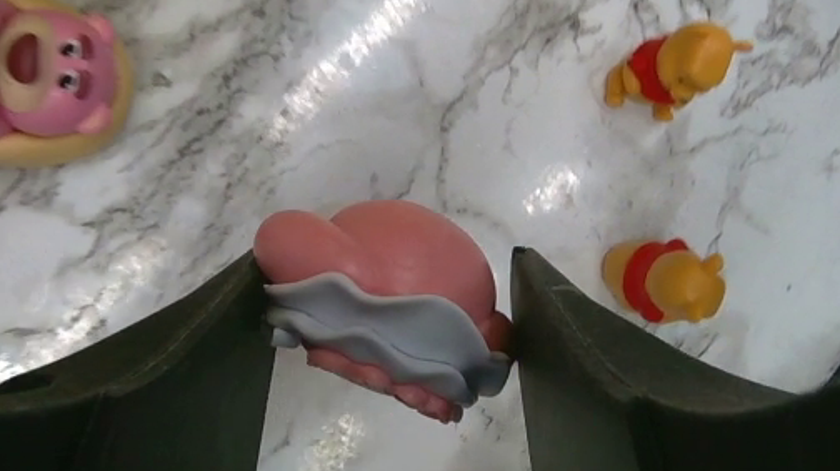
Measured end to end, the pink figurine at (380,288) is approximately 5.4 centimetres.
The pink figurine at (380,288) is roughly 3.7 centimetres across.
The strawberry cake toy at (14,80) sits 17.6 centimetres from the camera.
